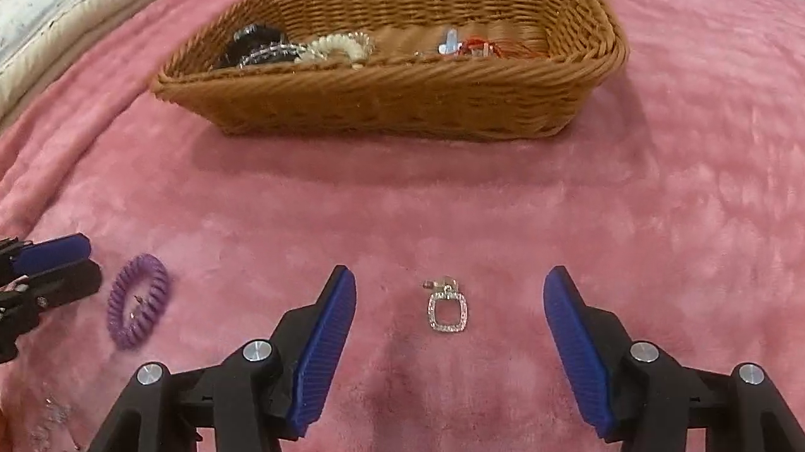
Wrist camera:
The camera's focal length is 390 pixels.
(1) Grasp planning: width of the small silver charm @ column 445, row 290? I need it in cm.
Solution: Approx. 1.5 cm.
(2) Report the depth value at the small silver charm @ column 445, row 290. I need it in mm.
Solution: Approx. 148 mm.
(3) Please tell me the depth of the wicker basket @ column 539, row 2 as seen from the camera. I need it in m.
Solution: Approx. 0.279 m.
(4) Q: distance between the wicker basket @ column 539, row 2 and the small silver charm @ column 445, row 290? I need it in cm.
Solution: Approx. 23.6 cm.
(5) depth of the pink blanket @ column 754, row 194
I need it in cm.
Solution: Approx. 16.3 cm.
